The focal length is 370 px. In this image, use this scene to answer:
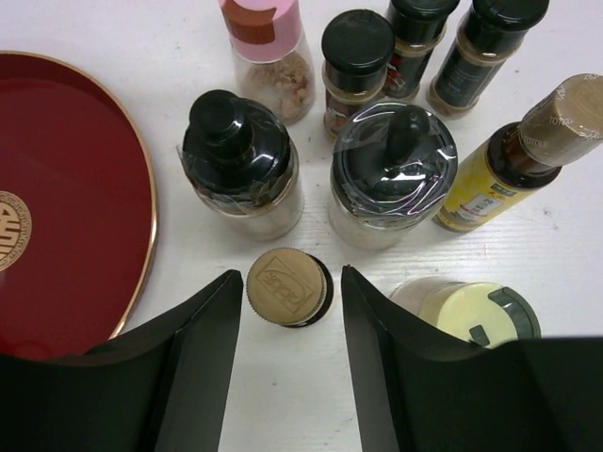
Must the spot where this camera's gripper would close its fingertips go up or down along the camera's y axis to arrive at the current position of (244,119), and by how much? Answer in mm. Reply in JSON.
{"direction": "up", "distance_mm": 67}

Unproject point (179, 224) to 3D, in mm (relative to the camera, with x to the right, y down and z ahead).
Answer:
(-99, -4, 296)

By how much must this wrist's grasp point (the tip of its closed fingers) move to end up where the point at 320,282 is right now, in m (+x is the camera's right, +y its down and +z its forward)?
(0.011, -0.001, -0.018)

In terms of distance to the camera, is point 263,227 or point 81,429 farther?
point 263,227

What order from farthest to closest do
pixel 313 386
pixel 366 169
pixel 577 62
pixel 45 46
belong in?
pixel 45 46
pixel 577 62
pixel 313 386
pixel 366 169

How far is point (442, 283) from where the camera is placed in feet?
0.699

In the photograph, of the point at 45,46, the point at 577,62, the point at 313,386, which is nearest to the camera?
the point at 313,386

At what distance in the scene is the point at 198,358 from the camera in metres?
0.090

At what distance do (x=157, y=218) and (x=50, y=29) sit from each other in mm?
229

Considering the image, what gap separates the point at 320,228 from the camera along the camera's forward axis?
0.948 ft

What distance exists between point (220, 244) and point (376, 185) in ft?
0.506

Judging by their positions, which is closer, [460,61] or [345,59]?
[345,59]

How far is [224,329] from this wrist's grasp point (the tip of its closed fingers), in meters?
0.039

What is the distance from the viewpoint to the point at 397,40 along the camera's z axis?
230 millimetres

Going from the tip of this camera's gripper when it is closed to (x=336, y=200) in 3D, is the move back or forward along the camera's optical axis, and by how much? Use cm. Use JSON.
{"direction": "forward", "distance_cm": 5.8}

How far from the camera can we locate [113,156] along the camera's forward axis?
0.307m

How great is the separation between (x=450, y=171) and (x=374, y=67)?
0.236ft

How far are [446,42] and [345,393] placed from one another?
0.296 meters

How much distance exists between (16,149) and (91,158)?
0.070 meters

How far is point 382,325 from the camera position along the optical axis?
0.285 feet

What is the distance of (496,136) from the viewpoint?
7.33 inches

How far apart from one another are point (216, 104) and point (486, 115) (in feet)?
0.781

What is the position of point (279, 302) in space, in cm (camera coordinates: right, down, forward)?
(-0.8, 2.6, 12.9)

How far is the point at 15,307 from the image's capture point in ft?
0.938

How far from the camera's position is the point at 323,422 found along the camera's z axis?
0.855ft

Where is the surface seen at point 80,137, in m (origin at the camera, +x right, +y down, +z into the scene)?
(-0.190, -0.079, 0.313)

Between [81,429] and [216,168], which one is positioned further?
[216,168]
